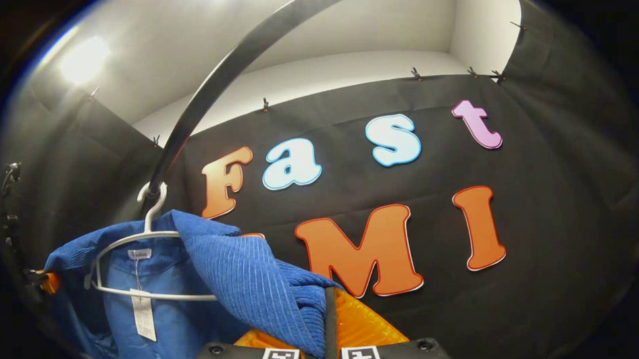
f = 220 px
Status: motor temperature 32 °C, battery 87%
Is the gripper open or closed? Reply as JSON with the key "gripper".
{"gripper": "closed"}
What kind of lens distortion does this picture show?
Strong wide-angle fisheye distortion
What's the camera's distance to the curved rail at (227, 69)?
About 113 mm.
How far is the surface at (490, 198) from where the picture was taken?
About 587 mm.
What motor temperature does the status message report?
32 °C
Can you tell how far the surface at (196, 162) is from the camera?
About 1026 mm.
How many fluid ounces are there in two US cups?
Two US cups hold 16 US fluid ounces.
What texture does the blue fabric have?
It has a ribbed texture with fine raised lines, like corduroy.
